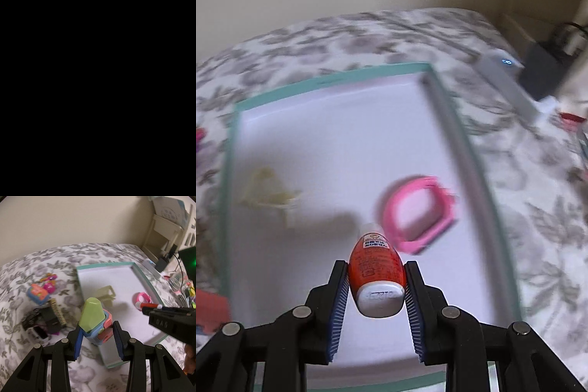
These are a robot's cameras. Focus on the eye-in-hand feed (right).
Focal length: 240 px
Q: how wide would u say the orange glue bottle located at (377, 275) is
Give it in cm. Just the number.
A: 2.7
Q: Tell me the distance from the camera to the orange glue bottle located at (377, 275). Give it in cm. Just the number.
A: 10.0
